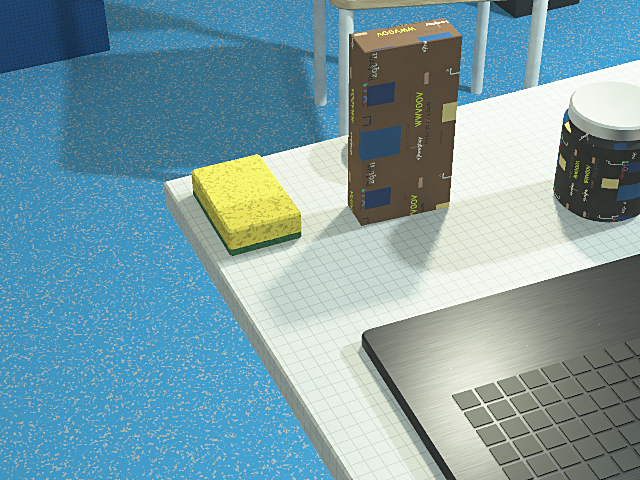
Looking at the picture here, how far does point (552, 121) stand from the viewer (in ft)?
3.848

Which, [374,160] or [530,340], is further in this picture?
[374,160]

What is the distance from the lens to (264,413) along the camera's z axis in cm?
189.3

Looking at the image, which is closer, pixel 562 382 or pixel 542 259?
pixel 562 382

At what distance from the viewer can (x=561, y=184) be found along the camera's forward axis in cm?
103.7

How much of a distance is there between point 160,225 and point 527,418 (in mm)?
1572

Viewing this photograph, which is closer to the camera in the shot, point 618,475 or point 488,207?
point 618,475

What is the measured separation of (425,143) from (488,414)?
276mm

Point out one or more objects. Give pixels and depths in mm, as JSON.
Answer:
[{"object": "sponge", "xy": [246, 204], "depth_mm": 1011}, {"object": "box", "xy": [402, 119], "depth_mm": 976}]

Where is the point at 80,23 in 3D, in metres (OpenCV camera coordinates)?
(-0.600, -0.542, 2.832)

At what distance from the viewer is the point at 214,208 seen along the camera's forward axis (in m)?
1.009

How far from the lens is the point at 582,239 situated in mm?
1013

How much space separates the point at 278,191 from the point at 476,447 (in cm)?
33.0

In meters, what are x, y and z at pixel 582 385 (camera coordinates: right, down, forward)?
(0.197, 0.109, 0.849)

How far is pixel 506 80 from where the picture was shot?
2.774 m

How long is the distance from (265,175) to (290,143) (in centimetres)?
151.5

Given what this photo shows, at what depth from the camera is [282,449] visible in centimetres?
182.9

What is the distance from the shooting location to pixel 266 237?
1000 millimetres
